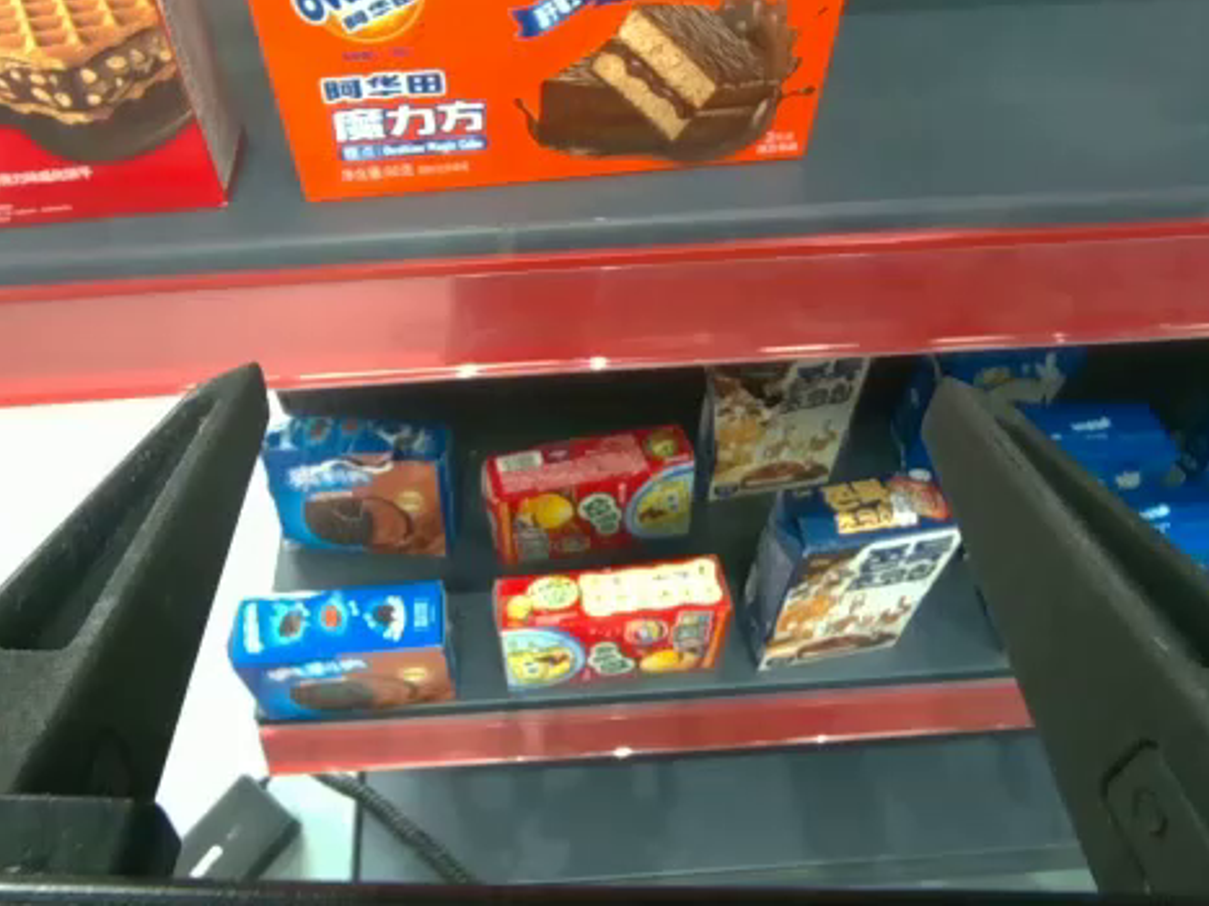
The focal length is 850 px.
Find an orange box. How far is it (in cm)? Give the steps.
Pixel: (462, 78)
Opposite edges: (275, 86), (819, 86)
Size in the image = 819 - 275 = 544 px
Actual size ≈ 15.0 cm
Distance from the camera = focal length × actual size / size in the image = 850 × 15.0 / 544 = 23.4 cm
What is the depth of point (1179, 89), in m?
0.288
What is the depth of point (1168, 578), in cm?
8.5
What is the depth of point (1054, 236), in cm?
24.8
